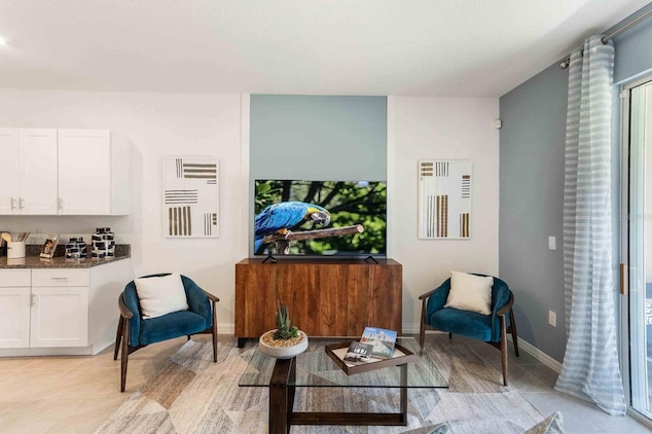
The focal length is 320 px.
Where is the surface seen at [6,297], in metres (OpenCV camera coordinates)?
(-2.83, 0.72, 2.86)

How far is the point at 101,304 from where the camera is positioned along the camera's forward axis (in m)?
3.06

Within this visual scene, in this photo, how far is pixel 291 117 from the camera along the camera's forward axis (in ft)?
11.6

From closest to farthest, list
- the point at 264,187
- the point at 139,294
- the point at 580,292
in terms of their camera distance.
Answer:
the point at 580,292
the point at 139,294
the point at 264,187

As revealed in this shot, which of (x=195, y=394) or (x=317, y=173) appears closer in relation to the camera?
(x=195, y=394)

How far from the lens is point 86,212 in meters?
3.17

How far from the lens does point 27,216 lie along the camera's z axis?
11.1 feet

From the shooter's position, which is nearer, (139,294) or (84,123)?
(139,294)

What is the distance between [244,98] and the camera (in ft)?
11.5

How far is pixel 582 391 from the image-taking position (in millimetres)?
2288

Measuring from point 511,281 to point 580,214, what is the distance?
130 cm

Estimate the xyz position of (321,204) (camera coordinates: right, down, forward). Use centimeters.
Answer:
(-5, -13, 338)

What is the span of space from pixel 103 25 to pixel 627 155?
3687 mm

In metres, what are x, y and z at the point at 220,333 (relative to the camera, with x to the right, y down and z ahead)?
(-1.14, 1.27, 3.51)

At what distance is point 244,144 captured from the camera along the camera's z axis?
3.52 meters

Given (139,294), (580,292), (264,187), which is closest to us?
(580,292)

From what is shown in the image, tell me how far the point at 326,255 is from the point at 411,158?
143cm

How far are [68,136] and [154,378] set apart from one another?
242 cm

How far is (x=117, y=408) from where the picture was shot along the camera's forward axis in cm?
219

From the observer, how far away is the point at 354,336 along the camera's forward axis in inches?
121

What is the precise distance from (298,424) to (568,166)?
2.66 metres

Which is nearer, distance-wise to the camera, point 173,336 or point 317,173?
point 173,336

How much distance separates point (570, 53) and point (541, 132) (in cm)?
63
